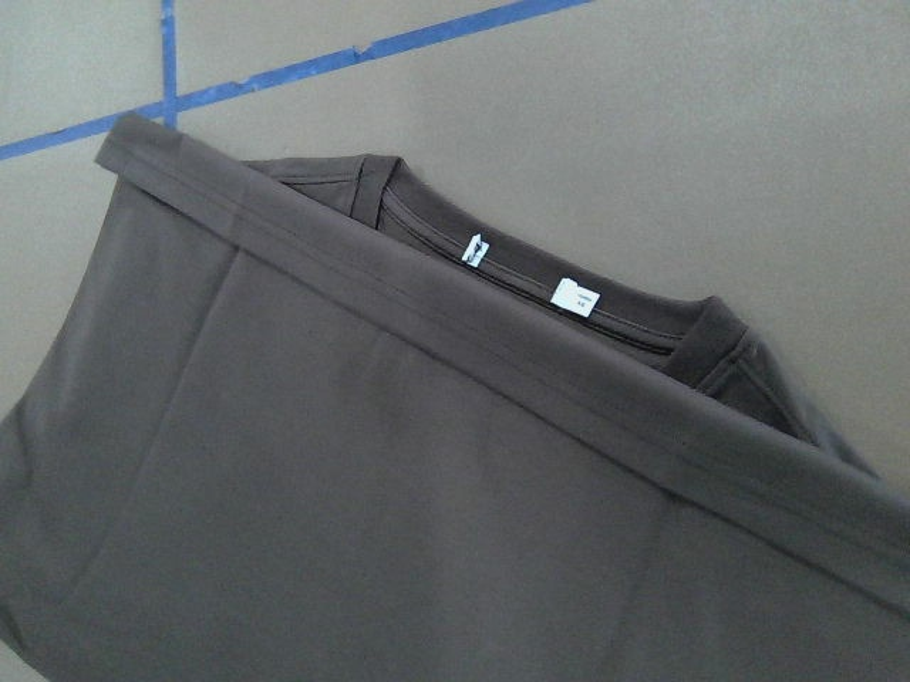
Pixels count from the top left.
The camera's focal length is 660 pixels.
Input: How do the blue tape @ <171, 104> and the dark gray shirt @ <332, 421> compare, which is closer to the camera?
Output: The dark gray shirt
